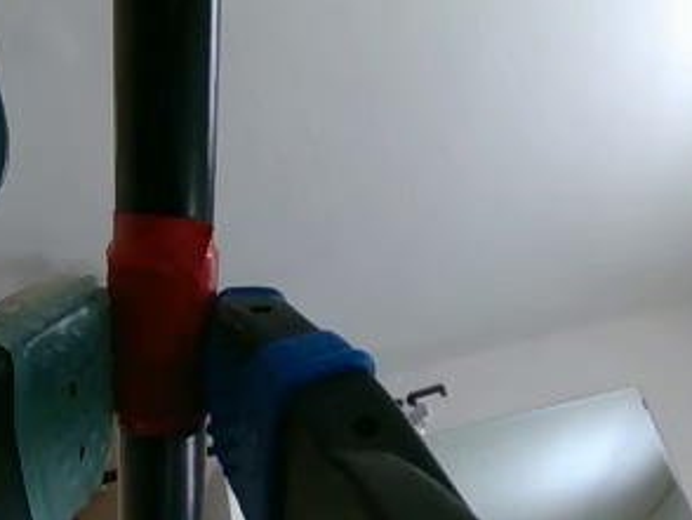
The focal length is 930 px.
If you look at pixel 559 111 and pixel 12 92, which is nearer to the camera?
pixel 12 92

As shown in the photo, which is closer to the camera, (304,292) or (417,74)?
(417,74)

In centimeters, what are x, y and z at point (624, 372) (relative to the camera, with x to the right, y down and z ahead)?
(80.7, 33.3, 278.2)

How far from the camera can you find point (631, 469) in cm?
268.1

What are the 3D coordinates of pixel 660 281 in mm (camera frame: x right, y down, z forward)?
(883, 62, 2717)

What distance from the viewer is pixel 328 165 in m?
1.932

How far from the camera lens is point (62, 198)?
177.4cm

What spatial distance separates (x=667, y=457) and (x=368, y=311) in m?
0.960

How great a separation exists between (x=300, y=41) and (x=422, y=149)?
0.436 metres

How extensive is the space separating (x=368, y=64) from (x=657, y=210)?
3.366 ft

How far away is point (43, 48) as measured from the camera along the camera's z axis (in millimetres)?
1482

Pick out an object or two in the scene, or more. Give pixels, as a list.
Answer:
- red band (163,328)

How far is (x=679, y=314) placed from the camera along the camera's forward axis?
286.8 centimetres

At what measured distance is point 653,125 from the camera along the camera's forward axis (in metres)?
2.127

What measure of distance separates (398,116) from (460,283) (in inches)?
27.49

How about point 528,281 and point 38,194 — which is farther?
point 528,281

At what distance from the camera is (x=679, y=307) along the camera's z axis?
2876mm

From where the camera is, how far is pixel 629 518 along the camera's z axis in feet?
8.609
